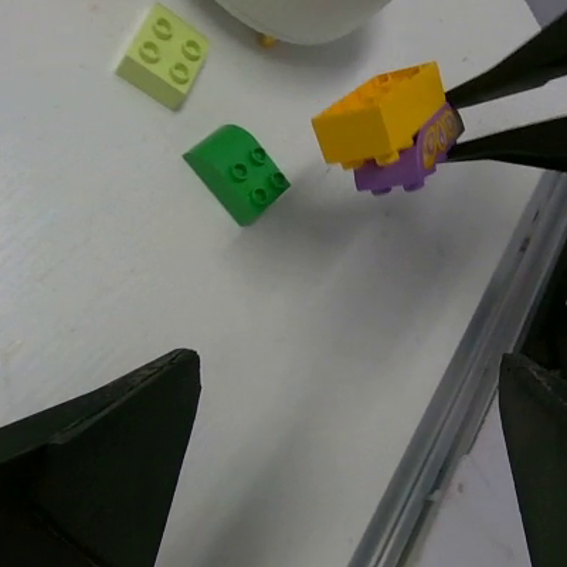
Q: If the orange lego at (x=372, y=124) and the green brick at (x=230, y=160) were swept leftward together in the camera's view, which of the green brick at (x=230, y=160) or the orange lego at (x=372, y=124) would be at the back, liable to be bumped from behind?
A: the orange lego
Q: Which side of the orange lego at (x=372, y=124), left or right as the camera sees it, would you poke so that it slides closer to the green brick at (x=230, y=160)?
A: right
